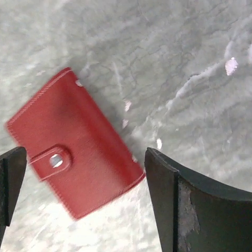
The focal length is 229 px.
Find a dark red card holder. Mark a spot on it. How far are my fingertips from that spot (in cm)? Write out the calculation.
Where the fingertips would meet: pixel (85, 153), depth ≈ 14.9 cm
Dark red card holder: pixel (77, 158), depth ≈ 18.1 cm
Forward = object depth − fingertip depth = 18.1 − 14.9 = 3.2 cm
Right of the fingertips ≈ -0.7 cm
Down from the fingertips ≈ 0.8 cm
Distance = √(forward² + right² + down²) = √(3.2² + (-0.7)² + 0.8²) = 3.4 cm
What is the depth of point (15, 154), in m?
0.130
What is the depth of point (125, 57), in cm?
17.8
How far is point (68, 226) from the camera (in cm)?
22.0
